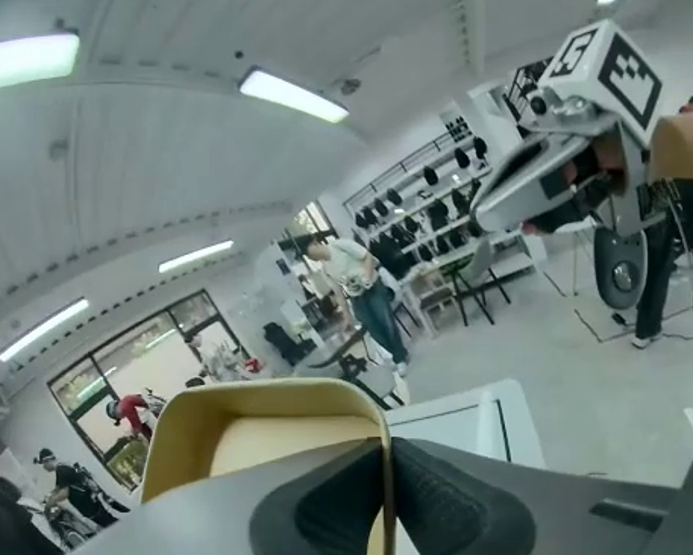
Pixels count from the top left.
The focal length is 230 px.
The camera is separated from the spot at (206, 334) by 4343mm.
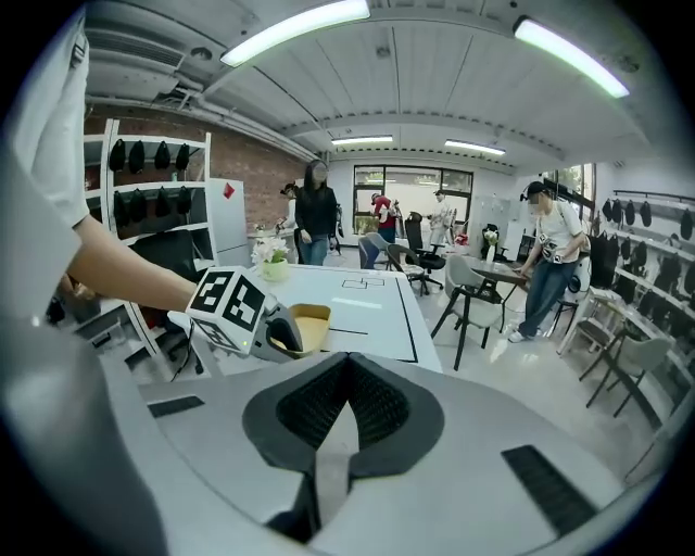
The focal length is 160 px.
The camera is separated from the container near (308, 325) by 395mm.
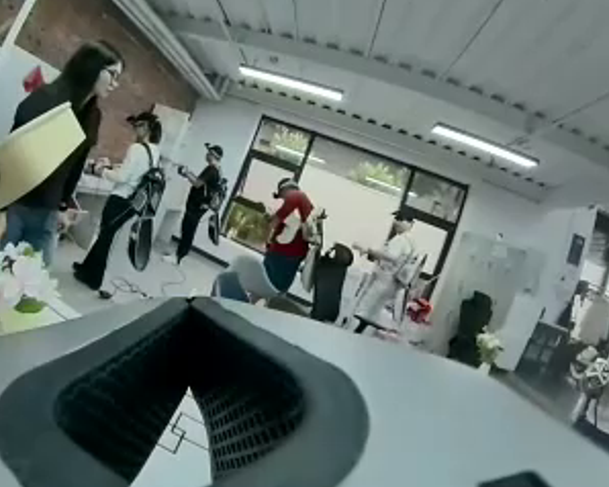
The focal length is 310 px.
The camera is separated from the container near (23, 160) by 166mm.
